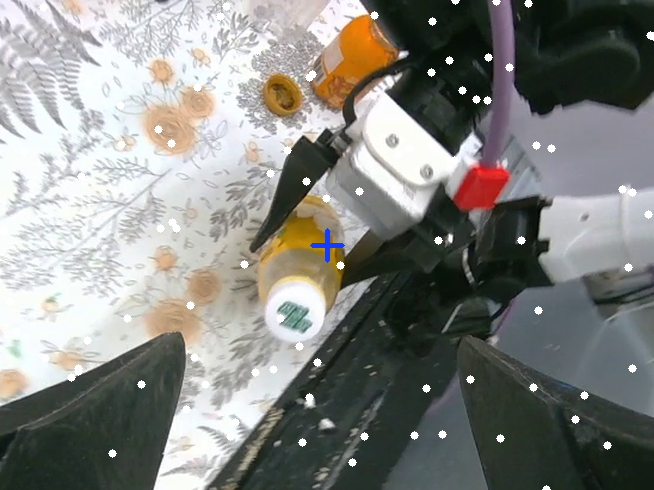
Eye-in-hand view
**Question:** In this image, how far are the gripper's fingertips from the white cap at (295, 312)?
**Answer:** 0.08 m

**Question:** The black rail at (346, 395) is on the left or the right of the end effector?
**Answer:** right

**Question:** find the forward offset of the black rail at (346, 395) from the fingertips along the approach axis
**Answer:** 0.13 m

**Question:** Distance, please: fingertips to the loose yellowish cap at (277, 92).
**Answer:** 0.40 m

